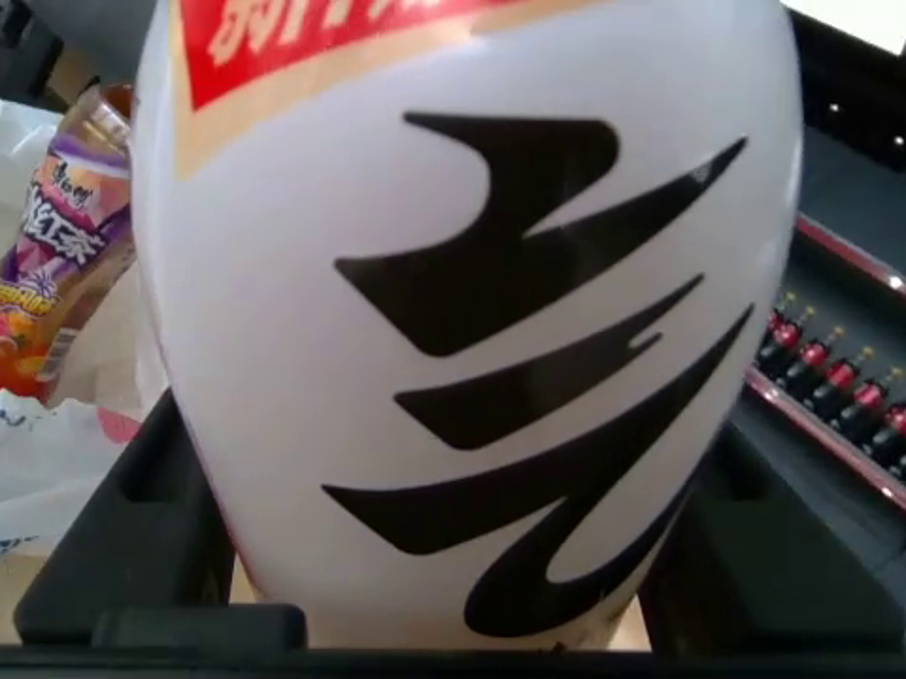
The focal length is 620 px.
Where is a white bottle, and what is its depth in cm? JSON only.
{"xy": [465, 189], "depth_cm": 5.0}
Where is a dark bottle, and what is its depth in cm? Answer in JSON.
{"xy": [889, 444], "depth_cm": 188.5}
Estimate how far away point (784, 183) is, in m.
0.057
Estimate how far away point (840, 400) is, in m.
1.986
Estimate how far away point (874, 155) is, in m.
2.404
